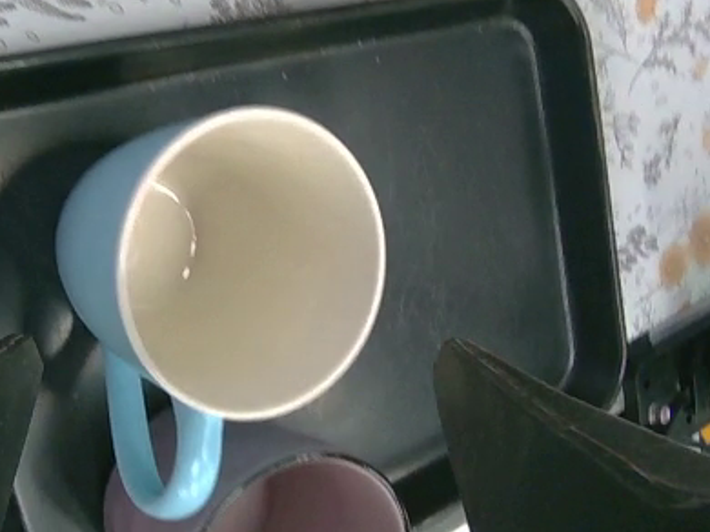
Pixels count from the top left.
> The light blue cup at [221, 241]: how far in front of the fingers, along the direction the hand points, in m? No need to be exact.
The light blue cup at [221, 241]: 0.10 metres.
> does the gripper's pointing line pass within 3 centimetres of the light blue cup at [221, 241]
no
